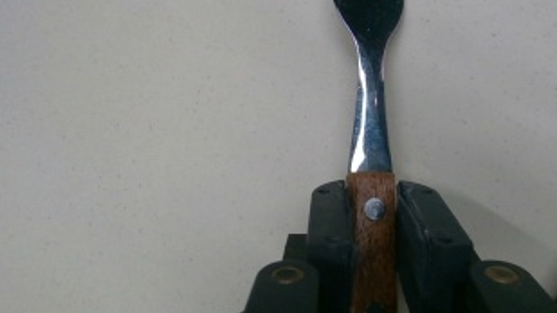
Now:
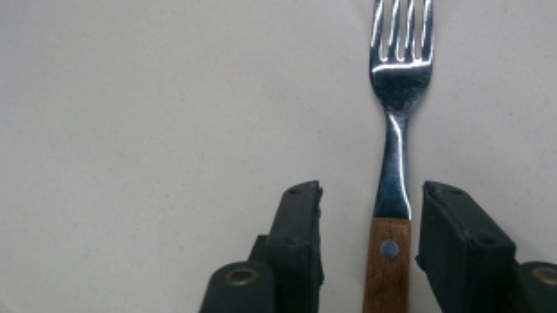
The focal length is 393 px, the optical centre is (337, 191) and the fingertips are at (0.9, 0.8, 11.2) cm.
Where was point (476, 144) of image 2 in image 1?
[458, 74]
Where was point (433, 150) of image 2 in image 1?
[408, 87]
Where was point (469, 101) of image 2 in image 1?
[448, 23]
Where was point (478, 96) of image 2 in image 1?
[458, 15]
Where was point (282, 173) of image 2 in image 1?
[253, 126]
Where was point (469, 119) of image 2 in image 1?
[449, 45]
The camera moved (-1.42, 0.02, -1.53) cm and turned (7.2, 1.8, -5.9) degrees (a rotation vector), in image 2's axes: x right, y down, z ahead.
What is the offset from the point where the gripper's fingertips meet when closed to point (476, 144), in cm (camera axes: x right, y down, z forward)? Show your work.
In image 1: (458, 74)
Lens distortion: small
Corrected for the turn = (458, 74) rotated by (-7.2, -1.8, 5.9) degrees = (450, 139)
Disparity in x = 450 − 476 = -26 px
Pixels from centre = 450 − 337 = 113 px
Depth = (focal length × move right − pixels from centre × move ahead) / disparity = (393 × (-1.42) − 113 × (-1.53)) / (-26) = (-558.06 − (-172.89)) / (-26) = -385.17 / (-26) = 14.8 cm
Right of the camera = (x − centre x) × depth / focal length = (476 − 337) × 14.8 / 393 = 5.2 cm
Down from the camera = (y − centre y) × depth / focal length = (144 − 191) × 14.8 / 393 = -1.8 cm
From the fingertips = (right, down, depth) − fingertips = (5.2, -1.8, 14.8) − (0.9, 0.8, 11.2) = (4.3, -2.6, 3.6) cm
Is that point where the fingertips would close? no
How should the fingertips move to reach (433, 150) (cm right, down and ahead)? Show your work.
In image 1: (408, 87)
Lens distortion: small
Corrected for the turn = (408, 87) rotated by (-7.2, -1.8, 5.9) degrees = (401, 146)
Disparity in x = 401 − 433 = -32 px
Pixels from centre = 401 − 337 = 64 px
Depth = (focal length × move right − pixels from centre × move ahead) / disparity = (393 × (-1.42) − 64 × (-1.53)) / (-32) = (-558.06 − (-97.92)) / (-32) = -460.14 / (-32) = 14.4 cm
Right of the camera = (x − centre x) × depth / focal length = (433 − 337) × 14.4 / 393 = 3.5 cm
Down from the camera = (y − centre y) × depth / focal length = (150 − 191) × 14.4 / 393 = -1.5 cm
From the fingertips = (right, down, depth) − fingertips = (3.5, -1.5, 14.4) − (0.9, 0.8, 11.2) = (2.6, -2.3, 3.2) cm
Is that point where the fingertips would close? no
